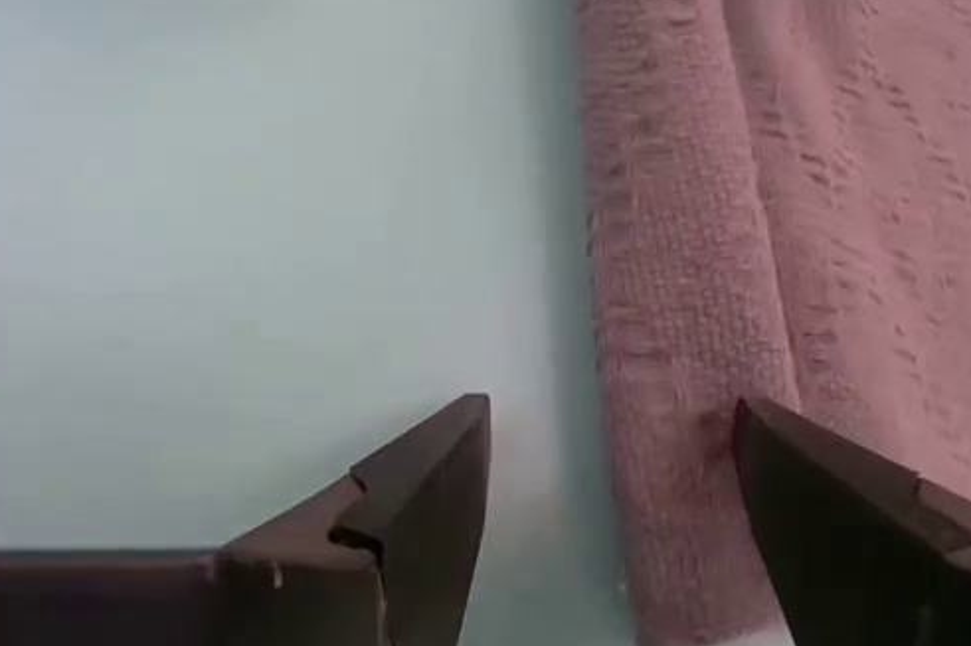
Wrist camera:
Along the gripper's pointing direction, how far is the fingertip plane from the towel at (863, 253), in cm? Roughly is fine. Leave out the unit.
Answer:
5
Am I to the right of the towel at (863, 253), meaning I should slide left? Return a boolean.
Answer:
False
